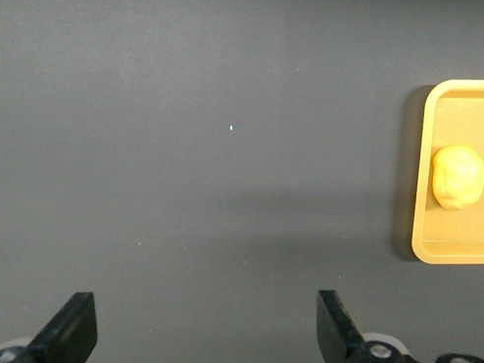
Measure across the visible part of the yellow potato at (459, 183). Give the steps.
Physical span ≈ 8.8 cm
Endpoints: (459, 145), (459, 209)
Span in the image = 209 − 145 = 64 px
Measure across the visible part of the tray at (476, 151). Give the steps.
Physical span ≈ 26.5 cm
Endpoints: (476, 80), (476, 262)
Span in the image = 262 − 80 = 182 px
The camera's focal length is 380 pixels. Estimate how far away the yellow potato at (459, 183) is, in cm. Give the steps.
Distance from the camera = focal length × physical span ÷ span in the image = 380 × 8.8 ÷ 64 = 52.3 cm
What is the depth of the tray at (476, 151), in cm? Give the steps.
Distance from the camera = focal length × physical span ÷ span in the image = 380 × 26.5 ÷ 182 = 55.3 cm
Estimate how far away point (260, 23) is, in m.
0.516
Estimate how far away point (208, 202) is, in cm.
55.9
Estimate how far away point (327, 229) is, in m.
0.571
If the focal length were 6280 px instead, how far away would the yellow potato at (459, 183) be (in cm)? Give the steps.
Distance from the camera = focal length × physical span ÷ span in the image = 6280 × 8.8 ÷ 64 = 863.5 cm
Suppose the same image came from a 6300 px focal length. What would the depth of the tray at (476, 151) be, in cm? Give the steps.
Distance from the camera = focal length × physical span ÷ span in the image = 6300 × 26.5 ÷ 182 = 917.3 cm
